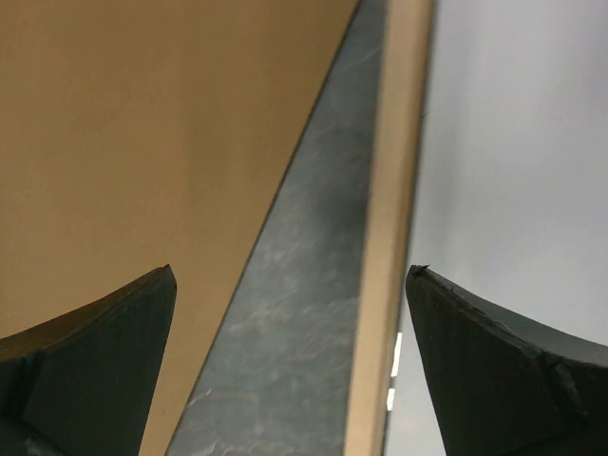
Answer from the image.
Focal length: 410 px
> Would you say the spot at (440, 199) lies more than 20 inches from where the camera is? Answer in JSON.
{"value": false}
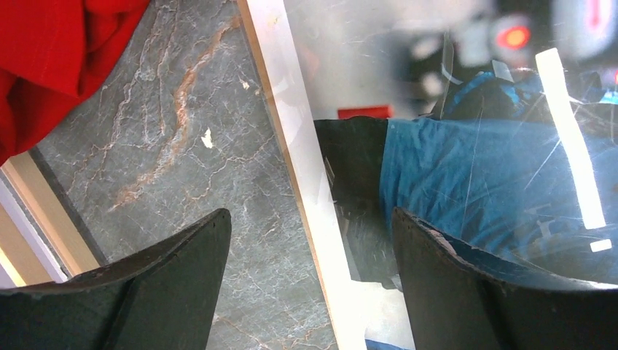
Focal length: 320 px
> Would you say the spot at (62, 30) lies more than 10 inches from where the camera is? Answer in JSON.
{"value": false}
